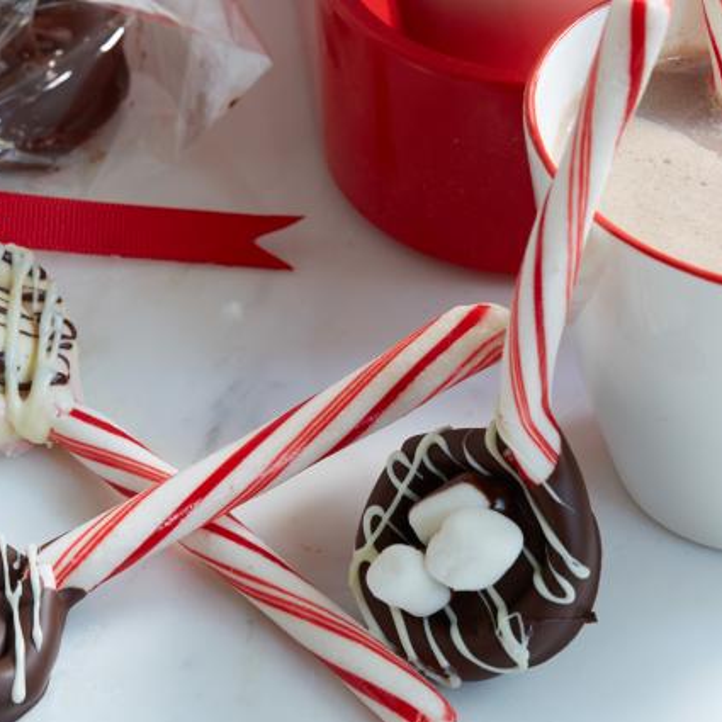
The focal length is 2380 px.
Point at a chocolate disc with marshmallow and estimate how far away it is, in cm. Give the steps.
Pixel: (476, 558)
Edge pixels: (374, 486), (575, 632)
Apparent span = √((575 − 374)² + (632 − 486)²) = 248 px
True span ≈ 3.8 cm
Depth = focal length × true span / apparent span = 2380 × 3.8 / 248 = 36.5 cm
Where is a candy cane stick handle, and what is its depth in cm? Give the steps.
Pixel: (272, 449)
Edge pixels: (55, 578), (503, 316)
Apparent span = √((503 − 55)² + (578 − 316)²) = 519 px
True span ≈ 8.5 cm
Depth = focal length × true span / apparent span = 2380 × 8.5 / 519 = 39.0 cm
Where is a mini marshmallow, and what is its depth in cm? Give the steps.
Pixel: (473, 549)
Edge pixels: (428, 569), (518, 529)
Apparent span = √((518 − 428)² + (569 − 529)²) = 98 px
True span ≈ 1.5 cm
Depth = focal length × true span / apparent span = 2380 × 1.5 / 98 = 36.4 cm
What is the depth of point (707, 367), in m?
0.354
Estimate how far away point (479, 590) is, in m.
0.367
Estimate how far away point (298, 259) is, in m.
0.455
